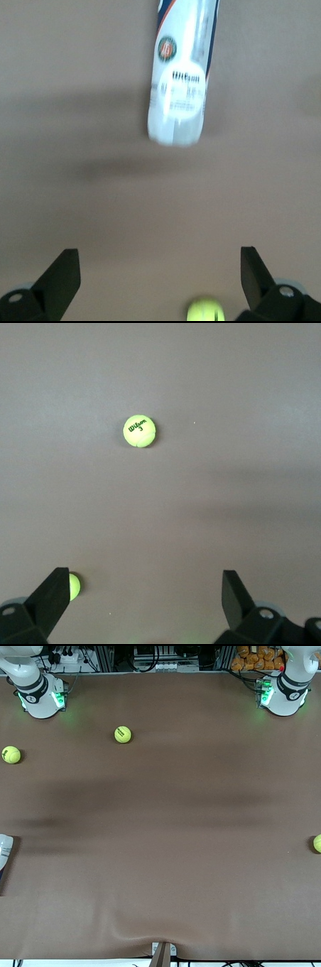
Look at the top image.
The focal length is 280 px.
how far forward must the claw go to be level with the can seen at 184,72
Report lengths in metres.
0.178
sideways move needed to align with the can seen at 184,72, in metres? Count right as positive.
0.019
